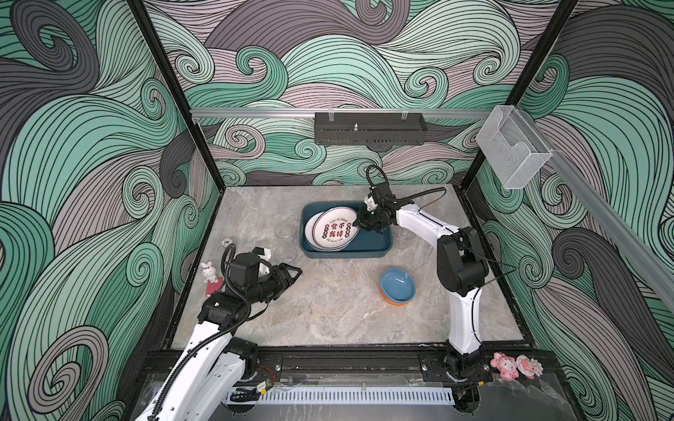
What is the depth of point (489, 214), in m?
1.11
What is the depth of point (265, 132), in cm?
106.7
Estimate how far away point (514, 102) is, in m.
0.93
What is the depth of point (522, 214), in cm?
92.3
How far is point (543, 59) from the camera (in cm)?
82.4
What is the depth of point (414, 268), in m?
0.96
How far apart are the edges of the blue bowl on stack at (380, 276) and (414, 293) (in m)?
0.12
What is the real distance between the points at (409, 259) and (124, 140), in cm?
100.1
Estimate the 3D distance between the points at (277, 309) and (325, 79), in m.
0.82
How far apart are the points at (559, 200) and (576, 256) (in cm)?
16.8
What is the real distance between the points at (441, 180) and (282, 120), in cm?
82.2
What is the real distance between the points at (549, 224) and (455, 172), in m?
0.50
